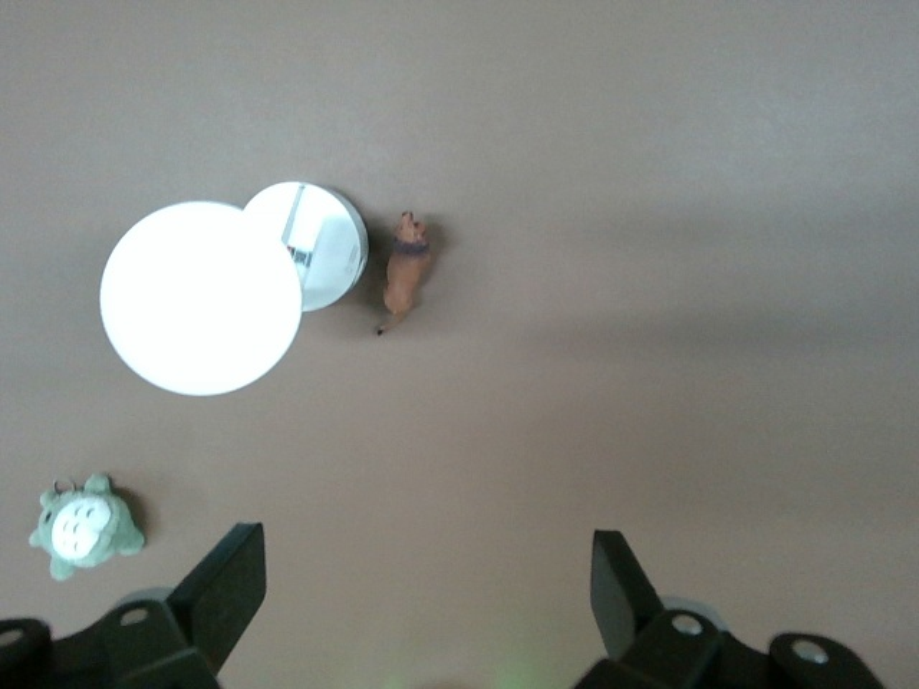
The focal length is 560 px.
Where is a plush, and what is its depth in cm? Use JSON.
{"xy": [84, 524], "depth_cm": 57.6}
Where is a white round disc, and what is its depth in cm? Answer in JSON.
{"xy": [198, 293], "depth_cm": 33.2}
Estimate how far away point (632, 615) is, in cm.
11.5
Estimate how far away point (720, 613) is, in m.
0.65
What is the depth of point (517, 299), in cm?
55.4
